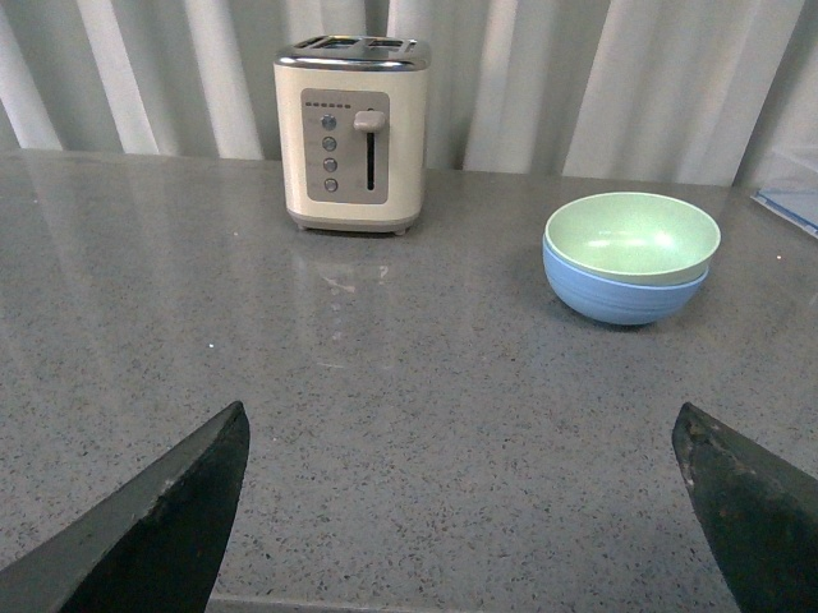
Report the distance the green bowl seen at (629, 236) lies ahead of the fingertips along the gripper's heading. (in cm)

37.0

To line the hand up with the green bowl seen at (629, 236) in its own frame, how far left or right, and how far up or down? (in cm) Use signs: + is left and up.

[-19.8, -10.6]

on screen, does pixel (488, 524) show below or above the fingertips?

below

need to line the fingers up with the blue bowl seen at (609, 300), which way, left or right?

right

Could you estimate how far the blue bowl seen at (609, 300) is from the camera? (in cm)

38.7

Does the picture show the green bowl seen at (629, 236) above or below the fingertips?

above

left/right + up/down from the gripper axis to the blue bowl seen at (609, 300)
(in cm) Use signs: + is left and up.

[-14.4, -11.6]

